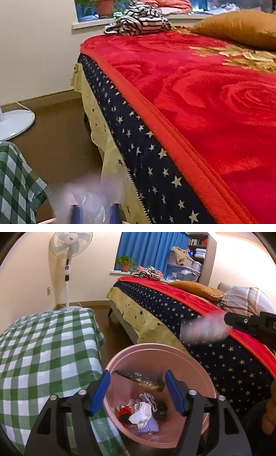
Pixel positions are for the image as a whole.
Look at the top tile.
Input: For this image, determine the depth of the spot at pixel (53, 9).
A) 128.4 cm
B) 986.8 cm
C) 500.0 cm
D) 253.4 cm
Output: A) 128.4 cm
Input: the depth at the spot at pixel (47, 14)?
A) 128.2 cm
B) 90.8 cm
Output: A) 128.2 cm
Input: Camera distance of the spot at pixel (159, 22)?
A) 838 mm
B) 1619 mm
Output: A) 838 mm
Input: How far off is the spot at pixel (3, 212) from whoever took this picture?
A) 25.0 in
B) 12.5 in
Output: B) 12.5 in
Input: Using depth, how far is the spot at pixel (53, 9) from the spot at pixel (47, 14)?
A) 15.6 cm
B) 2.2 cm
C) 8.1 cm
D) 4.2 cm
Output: D) 4.2 cm
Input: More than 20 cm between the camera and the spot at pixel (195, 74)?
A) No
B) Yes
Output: B) Yes
